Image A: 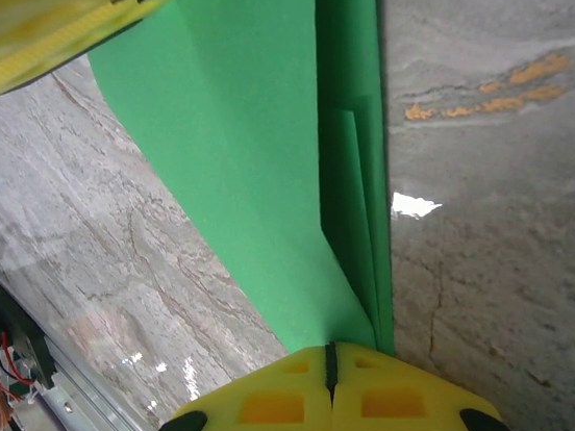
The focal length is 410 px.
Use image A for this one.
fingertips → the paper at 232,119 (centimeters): 6
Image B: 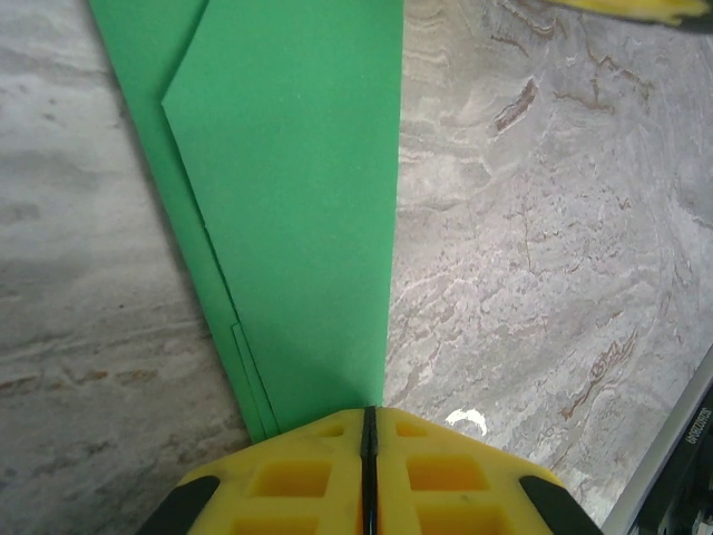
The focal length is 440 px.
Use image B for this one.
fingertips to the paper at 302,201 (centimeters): left 1; up 5; forward 1
